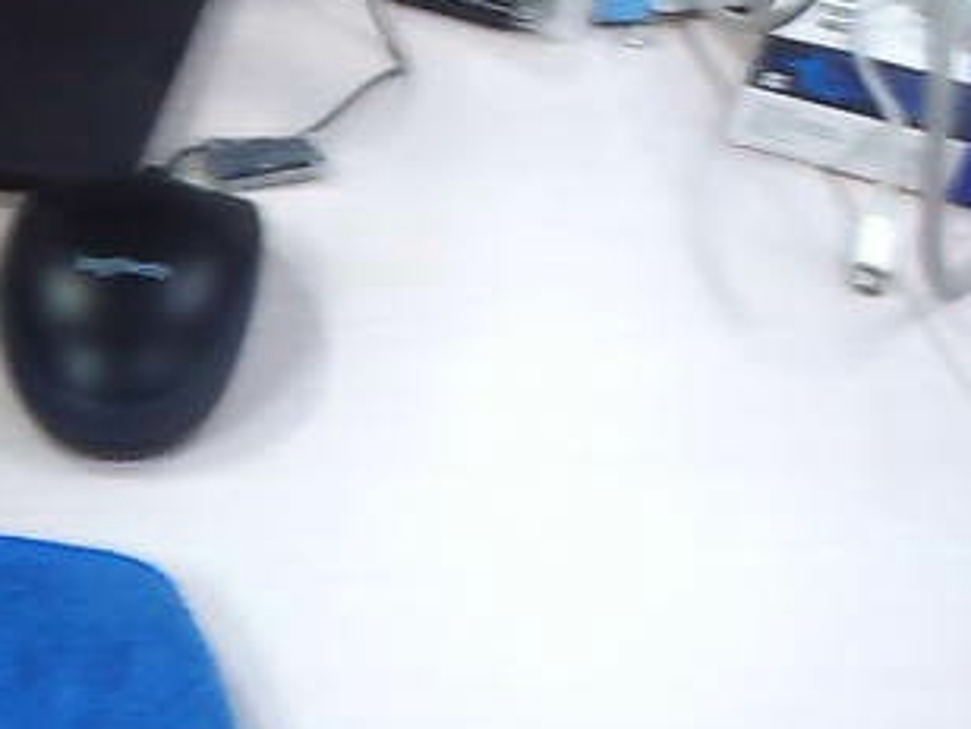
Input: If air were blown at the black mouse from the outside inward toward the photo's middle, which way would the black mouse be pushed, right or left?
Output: Right.
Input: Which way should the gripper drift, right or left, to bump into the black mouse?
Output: Left.
